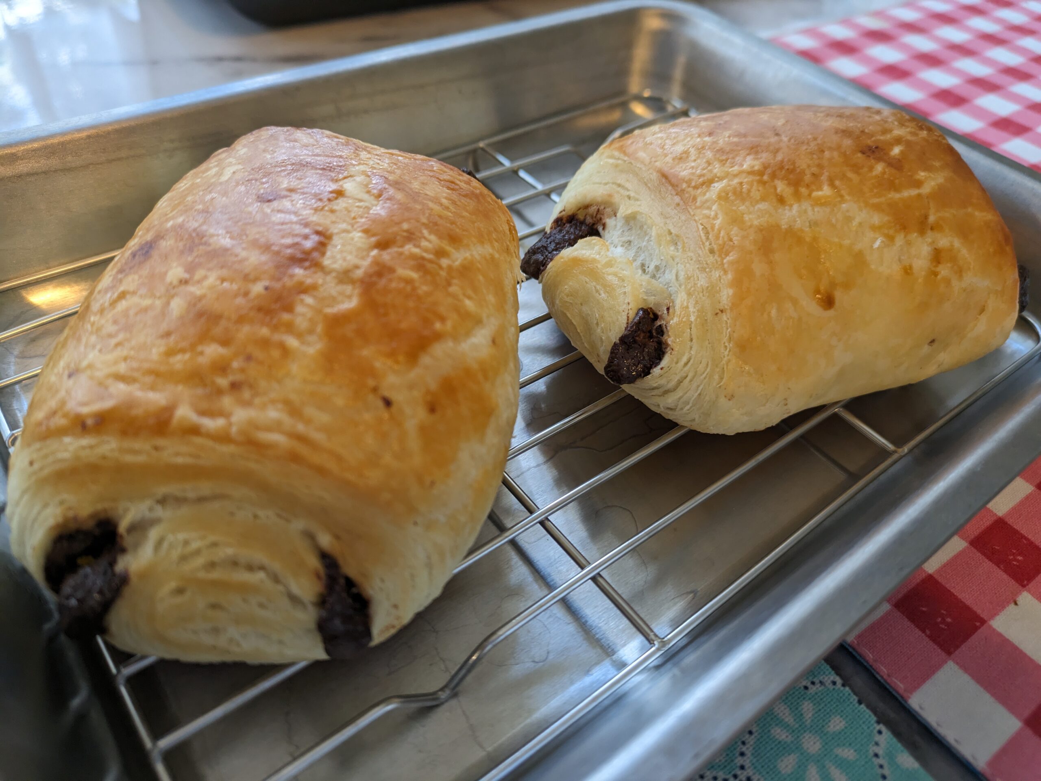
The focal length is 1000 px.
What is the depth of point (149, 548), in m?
0.17
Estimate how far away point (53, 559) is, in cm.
17.0
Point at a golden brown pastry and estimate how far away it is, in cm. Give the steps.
Location: (275, 406)
Edge pixels: (104, 631), (454, 170)
Span in the image = sqrt((454 - 104)^2 + (631 - 170)^2) = 579 px
Actual span ≈ 10.0 cm
Depth = focal length * actual span / span in the image = 1000 * 10.0 / 579 = 17.3 cm
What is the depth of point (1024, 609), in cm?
21.8
